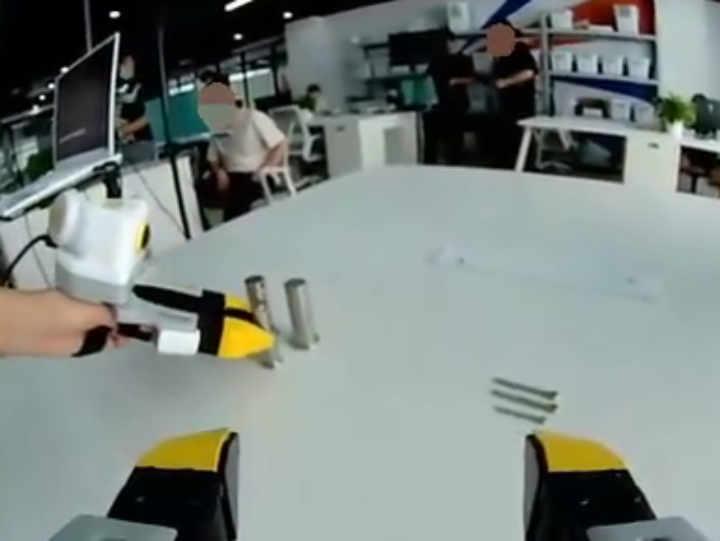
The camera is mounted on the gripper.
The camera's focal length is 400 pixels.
From the viewpoint of this photo, pixel (612, 145) is 3.3 m away.
From the viewpoint of this photo, pixel (165, 14) is 1.5 m away.
From the viewpoint of this photo, pixel (262, 163) is 2.4 m away.
From the viewpoint of this photo, pixel (384, 4) is 5.1 m away.
